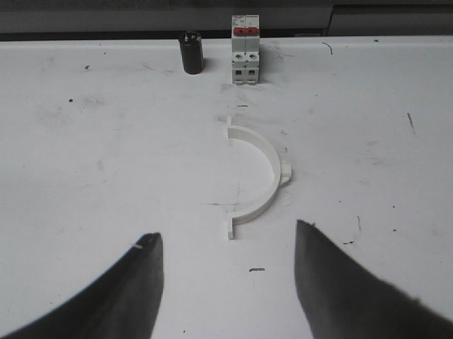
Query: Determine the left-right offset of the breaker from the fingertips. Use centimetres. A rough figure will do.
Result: Should be 2 cm right.
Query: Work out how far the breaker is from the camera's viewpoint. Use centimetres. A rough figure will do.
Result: Estimated at 44 cm.
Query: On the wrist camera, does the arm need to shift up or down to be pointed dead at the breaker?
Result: Up from the camera's view.
